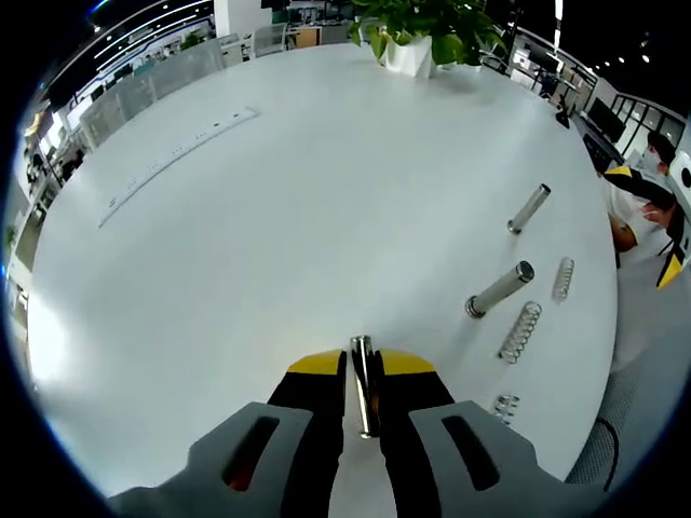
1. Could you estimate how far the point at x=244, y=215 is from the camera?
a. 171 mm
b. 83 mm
a.
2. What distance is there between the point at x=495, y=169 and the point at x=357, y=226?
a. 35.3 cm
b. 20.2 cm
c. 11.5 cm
b.
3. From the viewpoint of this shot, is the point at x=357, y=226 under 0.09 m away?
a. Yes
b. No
b.
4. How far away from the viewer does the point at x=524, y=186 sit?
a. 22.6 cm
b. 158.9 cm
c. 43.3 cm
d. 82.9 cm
a.
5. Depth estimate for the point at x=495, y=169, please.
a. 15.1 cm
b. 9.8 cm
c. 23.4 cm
c.
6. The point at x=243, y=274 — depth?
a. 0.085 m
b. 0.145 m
b.
